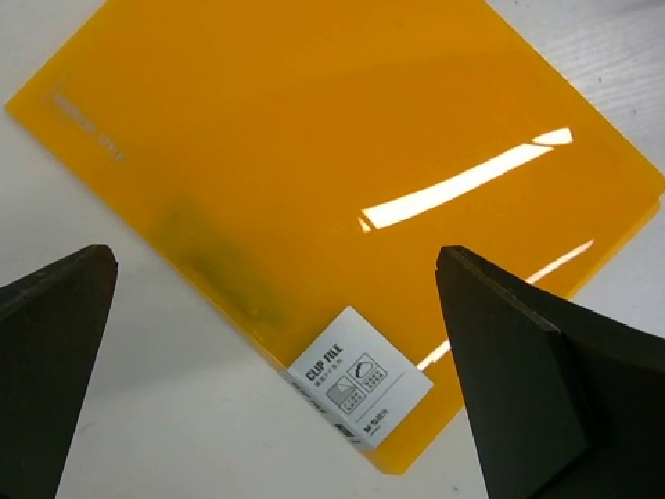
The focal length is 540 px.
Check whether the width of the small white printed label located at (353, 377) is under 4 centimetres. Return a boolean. false
